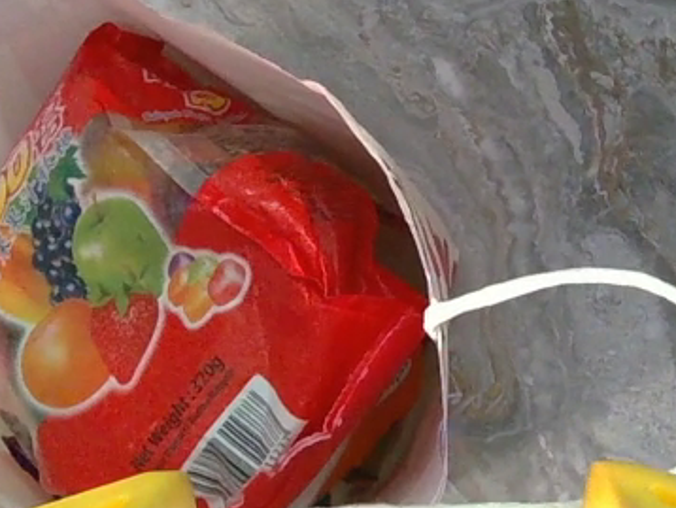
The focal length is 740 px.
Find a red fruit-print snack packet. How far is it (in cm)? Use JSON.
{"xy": [172, 297], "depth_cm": 22.0}
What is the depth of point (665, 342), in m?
0.41
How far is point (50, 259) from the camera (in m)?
0.24
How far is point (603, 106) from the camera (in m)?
0.46
